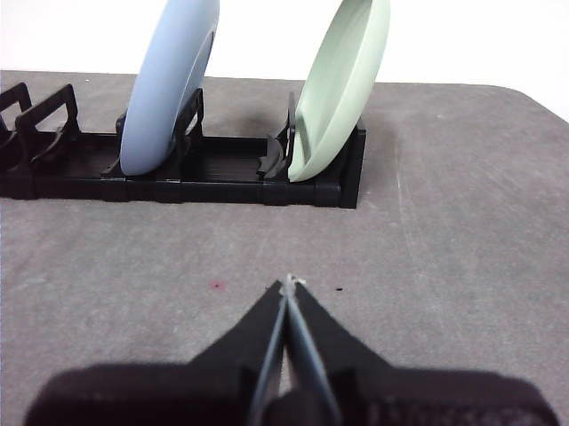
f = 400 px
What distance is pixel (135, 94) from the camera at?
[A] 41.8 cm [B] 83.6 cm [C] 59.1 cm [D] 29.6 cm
[D]
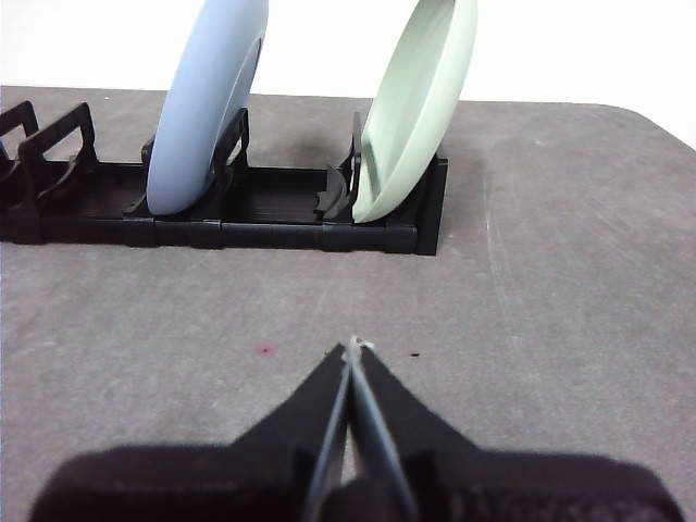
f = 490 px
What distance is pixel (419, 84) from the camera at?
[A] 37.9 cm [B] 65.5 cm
[A]
